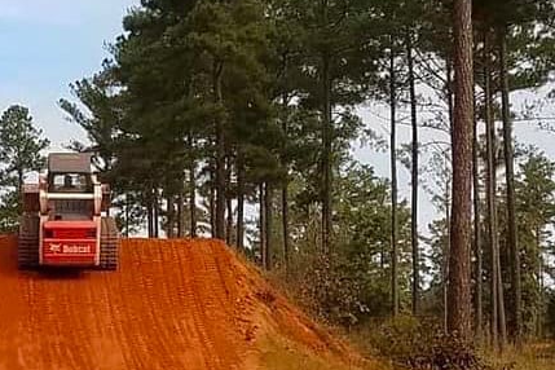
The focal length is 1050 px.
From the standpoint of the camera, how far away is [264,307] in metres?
20.7

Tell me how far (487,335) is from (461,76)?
12219mm

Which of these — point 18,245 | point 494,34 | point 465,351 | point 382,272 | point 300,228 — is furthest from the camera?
point 300,228

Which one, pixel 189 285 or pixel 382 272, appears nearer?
pixel 189 285

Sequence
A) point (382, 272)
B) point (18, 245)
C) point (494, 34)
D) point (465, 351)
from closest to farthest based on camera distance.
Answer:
point (465, 351)
point (18, 245)
point (494, 34)
point (382, 272)

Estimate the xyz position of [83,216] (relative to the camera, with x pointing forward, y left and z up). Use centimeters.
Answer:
(2205, 405, -66)

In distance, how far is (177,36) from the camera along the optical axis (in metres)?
34.6

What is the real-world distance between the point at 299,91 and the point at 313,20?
10.0 feet

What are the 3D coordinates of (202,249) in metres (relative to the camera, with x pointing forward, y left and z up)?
(22.98, 1.64, -1.40)

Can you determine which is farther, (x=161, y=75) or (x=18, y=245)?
(x=161, y=75)

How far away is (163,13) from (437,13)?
9404mm

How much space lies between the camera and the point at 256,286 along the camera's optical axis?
21486 millimetres

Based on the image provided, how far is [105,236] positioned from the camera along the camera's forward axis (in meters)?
22.2

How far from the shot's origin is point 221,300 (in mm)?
20545

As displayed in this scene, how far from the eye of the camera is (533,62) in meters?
36.9

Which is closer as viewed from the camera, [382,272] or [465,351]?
[465,351]

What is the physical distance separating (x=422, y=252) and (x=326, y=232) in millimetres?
32683

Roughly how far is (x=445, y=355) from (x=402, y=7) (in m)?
17.8

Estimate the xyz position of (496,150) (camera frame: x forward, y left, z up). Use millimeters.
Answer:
(44433, -9268, 1453)

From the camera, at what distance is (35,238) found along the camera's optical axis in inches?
859

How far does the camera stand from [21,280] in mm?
21186

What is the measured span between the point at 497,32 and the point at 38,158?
121 feet

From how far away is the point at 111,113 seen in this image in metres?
51.7
